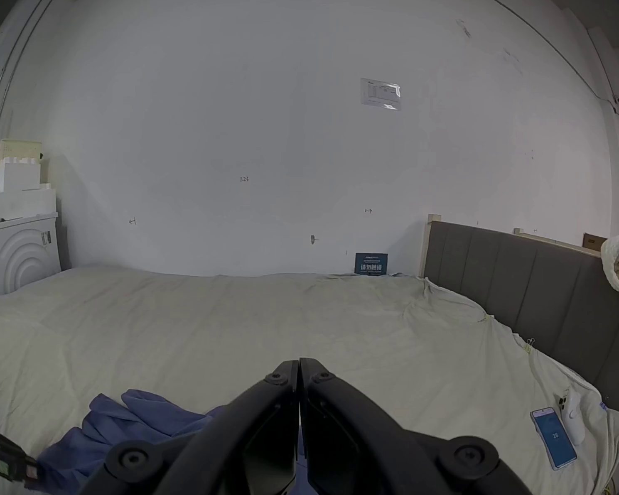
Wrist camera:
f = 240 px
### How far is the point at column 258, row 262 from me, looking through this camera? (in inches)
44.8 in

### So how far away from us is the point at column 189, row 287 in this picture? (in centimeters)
87.2 cm

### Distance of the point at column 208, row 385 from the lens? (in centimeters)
37.3 cm

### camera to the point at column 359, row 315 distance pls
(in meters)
0.700 m

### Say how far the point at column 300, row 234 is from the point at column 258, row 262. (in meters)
0.250 m

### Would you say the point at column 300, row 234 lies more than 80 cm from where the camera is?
yes

